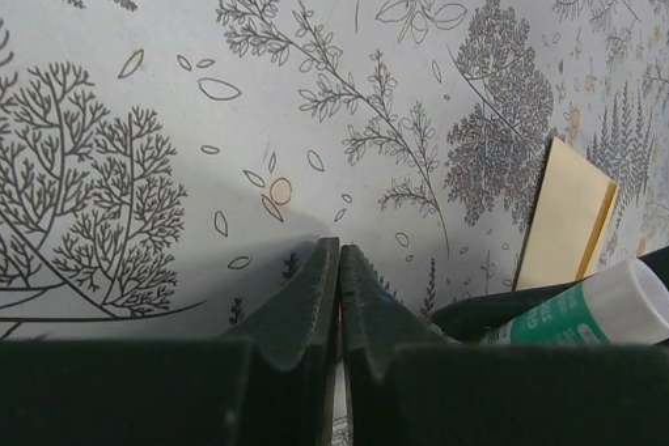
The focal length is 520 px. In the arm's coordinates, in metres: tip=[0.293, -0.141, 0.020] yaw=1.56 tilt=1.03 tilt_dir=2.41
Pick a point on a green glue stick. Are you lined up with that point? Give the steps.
Green glue stick: at (622, 305)
Going straight down, the gripper lands at: (327, 250)
Offset right in the picture ≈ 0.018 m
Offset up in the picture ≈ -0.002 m
Picture right, in the arm's axes = (cos(yaw), sin(yaw)) = (cos(1.56), sin(1.56)) = (0.011, 1.000)
Picture up, in the arm's axes = (-sin(yaw), cos(yaw)) = (-1.000, 0.011)
Move = offset right × picture right + offset up × picture up = 0.018 × (0.011, 1.000) + (-0.002) × (-1.000, 0.011) = (0.002, 0.018) m
New position = tip + move = (0.293, -0.141) + (0.002, 0.018) = (0.295, -0.123) m
Length of the move = √(0.002² + 0.018²) = 0.018 m
Lined up (within 0.02 m)? 0.018 < 0.02, so yes
